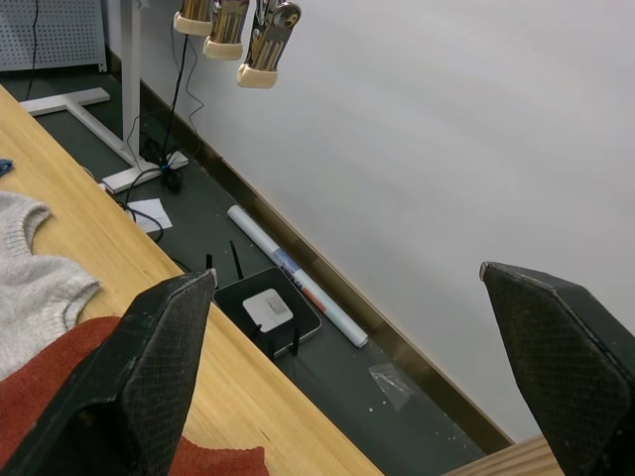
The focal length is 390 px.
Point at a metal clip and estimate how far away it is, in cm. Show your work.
Pixel: (276, 19)
Edge pixels: (250, 40), (284, 49)
Size in pixels = sqrt((284 - 250)^2 + (49 - 40)^2) = 35 px
Real size: about 1.7 cm
Distance from the camera = focal length * real size / size in pixels = 390 * 1.7 / 35 = 18.9 cm
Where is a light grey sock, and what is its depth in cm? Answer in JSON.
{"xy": [45, 290], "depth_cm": 26.9}
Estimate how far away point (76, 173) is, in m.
0.369
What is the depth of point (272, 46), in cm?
19.0
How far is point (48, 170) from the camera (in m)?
0.361
